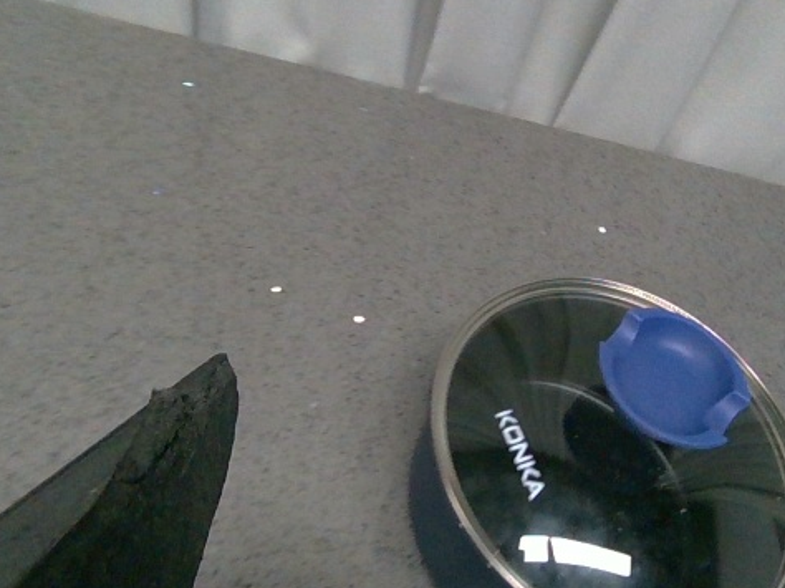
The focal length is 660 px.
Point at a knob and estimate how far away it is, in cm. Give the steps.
Position in the image: (671, 376)
Edges: (604, 339), (736, 416)
Size in the image = √((736 − 604)² + (416 − 339)²) = 153 px
Real size ≈ 5.6 cm
Distance = focal length × real size ÷ size in the image = 660 × 5.6 ÷ 153 = 24.2 cm
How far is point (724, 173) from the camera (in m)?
0.615
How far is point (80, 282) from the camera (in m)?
0.371
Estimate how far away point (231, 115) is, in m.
0.502
